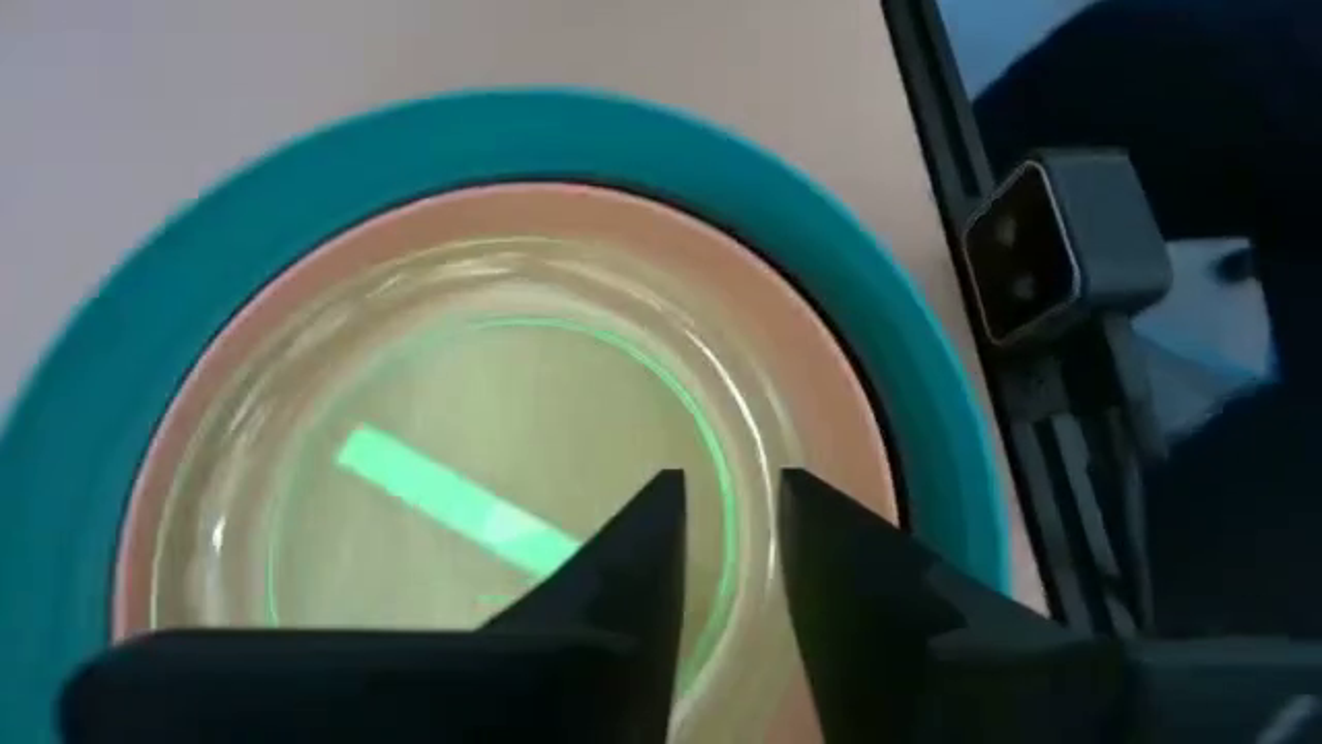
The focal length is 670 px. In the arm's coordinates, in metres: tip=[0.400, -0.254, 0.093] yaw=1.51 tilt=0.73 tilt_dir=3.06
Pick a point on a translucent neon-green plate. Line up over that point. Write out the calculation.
Translucent neon-green plate: pixel (465, 497)
Spot straight below the gripper: (701, 554)
Gap right in the image ≈ -0.066 m
Gap up in the image ≈ 0.016 m
Image right, in the arm's axes = (cos(yaw), sin(yaw)) = (cos(1.51), sin(1.51)) = (0.061, 0.998)
Image up, in the arm's axes = (-sin(yaw), cos(yaw)) = (-0.998, 0.061)
Move = gap right · image right + gap up · image up = -0.066 · (0.061, 0.998) + 0.016 · (-0.998, 0.061) = (-0.020, -0.065) m
Goal = tip + move = (0.400, -0.254) + (-0.020, -0.065) = (0.380, -0.319) m
Length of the move = √((-0.020)² + (-0.065)²) = 0.068 m
Lined up before the move (within 0.02 m)? 0.068 ≥ 0.02, so no
